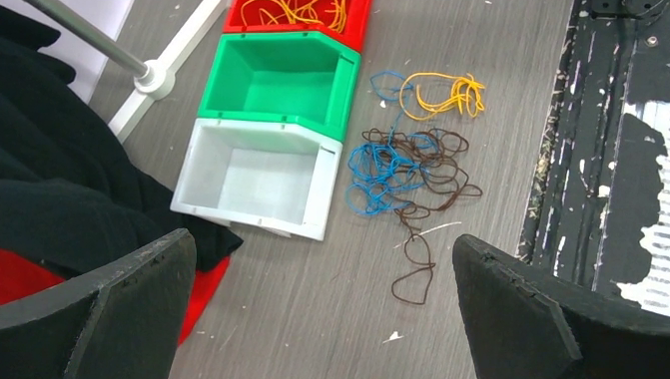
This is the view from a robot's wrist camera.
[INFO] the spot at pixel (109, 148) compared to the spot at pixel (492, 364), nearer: the spot at pixel (492, 364)
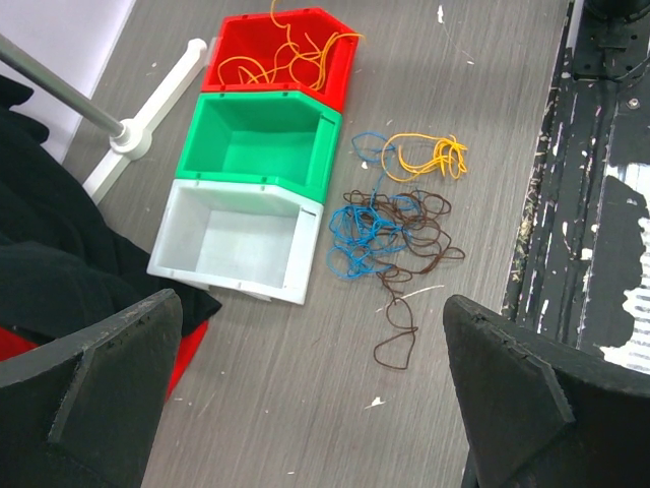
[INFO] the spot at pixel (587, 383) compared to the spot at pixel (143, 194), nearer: the spot at pixel (587, 383)
